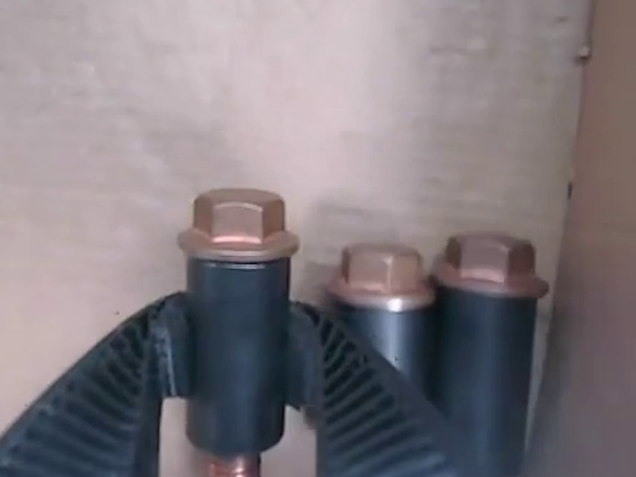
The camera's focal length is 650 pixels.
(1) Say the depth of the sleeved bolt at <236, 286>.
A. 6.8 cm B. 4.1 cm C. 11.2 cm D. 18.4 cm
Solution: C. 11.2 cm
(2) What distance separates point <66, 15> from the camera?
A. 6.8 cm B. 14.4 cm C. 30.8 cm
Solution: B. 14.4 cm
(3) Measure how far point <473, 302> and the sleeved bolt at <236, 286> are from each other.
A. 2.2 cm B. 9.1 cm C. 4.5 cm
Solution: C. 4.5 cm
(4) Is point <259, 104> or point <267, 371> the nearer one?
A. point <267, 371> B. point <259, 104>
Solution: A. point <267, 371>
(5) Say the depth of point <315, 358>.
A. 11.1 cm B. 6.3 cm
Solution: A. 11.1 cm
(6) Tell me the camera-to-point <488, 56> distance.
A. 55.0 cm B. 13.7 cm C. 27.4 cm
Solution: B. 13.7 cm
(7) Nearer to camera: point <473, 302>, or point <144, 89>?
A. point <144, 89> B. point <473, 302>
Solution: B. point <473, 302>
